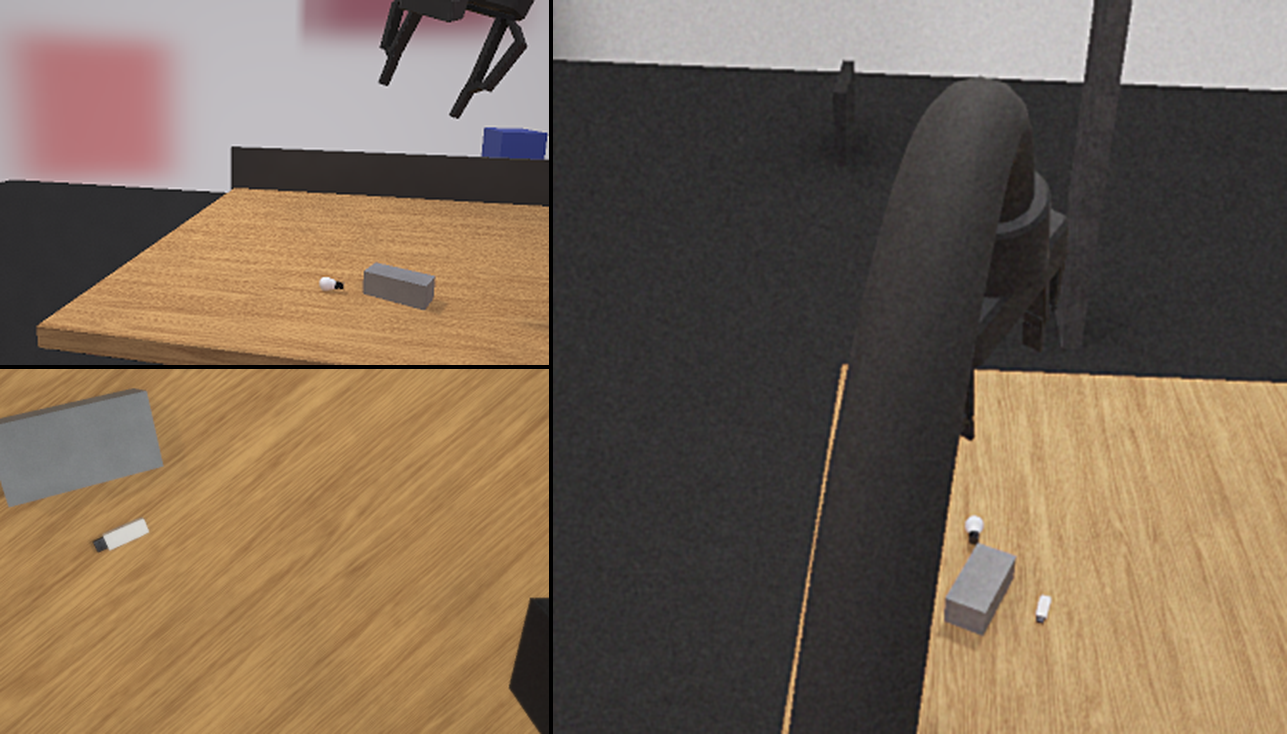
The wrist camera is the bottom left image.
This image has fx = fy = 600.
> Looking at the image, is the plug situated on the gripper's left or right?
left
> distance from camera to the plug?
366mm
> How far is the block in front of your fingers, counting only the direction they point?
216mm
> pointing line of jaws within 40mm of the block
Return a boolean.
false
